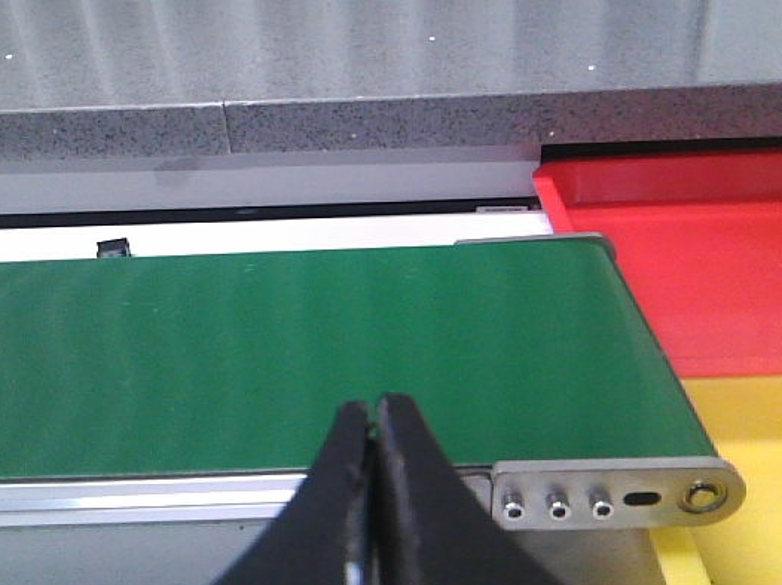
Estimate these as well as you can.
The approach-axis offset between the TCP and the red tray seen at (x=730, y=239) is 36.6 cm.
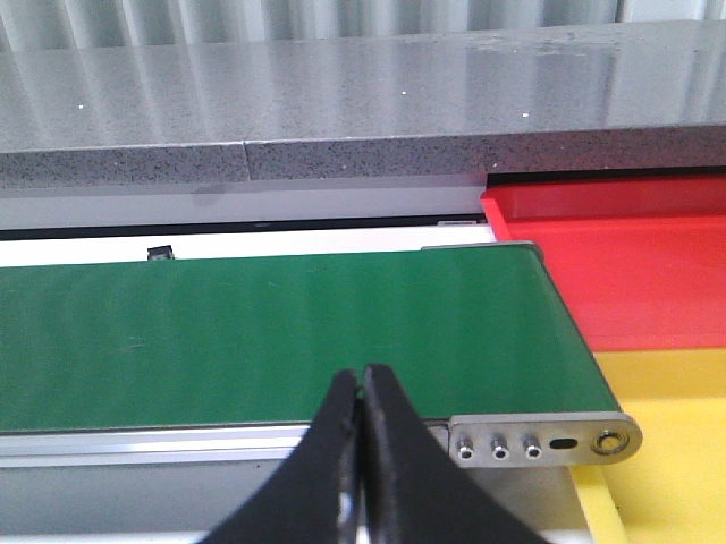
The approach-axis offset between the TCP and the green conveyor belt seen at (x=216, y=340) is 16.6 cm.
